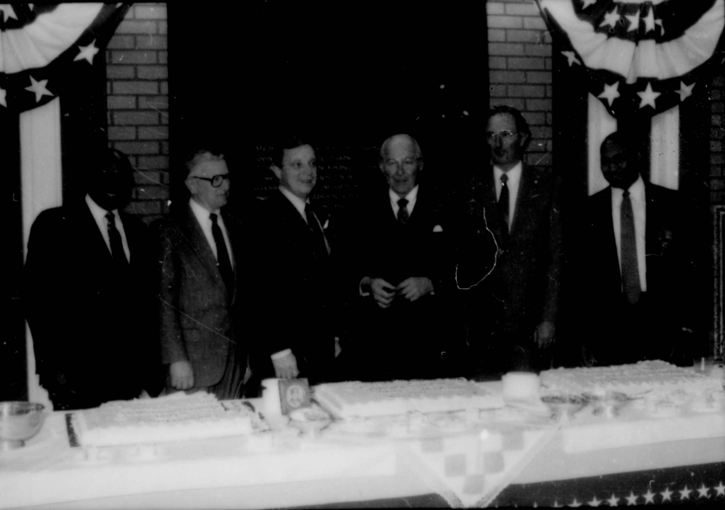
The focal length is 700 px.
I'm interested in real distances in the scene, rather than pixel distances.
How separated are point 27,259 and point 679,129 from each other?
3.59 metres

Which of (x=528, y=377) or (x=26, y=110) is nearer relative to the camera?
(x=528, y=377)

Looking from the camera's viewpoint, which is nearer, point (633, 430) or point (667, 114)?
point (633, 430)

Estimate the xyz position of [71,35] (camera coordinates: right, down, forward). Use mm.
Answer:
(-1364, -1031, 3275)

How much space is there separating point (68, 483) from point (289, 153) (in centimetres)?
183

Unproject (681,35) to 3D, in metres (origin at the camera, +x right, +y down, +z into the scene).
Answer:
(1.73, -1.19, 3.79)

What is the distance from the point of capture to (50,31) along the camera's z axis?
324cm

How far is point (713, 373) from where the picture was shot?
7.70ft

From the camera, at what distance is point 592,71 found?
3.86 meters

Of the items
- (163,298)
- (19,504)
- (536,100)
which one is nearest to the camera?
(19,504)

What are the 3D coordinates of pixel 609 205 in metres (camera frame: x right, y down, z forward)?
(1.17, -0.24, 3.30)

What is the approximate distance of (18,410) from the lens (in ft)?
5.64

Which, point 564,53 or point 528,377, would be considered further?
point 564,53

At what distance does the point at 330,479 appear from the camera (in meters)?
1.71

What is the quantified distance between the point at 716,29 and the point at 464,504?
3.24 meters

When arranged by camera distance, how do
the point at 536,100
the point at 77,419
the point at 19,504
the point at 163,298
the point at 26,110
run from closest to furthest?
the point at 19,504
the point at 77,419
the point at 163,298
the point at 26,110
the point at 536,100

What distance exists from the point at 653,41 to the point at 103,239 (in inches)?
118

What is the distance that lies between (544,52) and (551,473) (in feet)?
9.33

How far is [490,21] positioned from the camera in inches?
155

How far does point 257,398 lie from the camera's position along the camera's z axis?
7.39ft

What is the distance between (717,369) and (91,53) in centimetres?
297

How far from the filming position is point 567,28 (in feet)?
12.3

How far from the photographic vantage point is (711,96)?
4137 mm
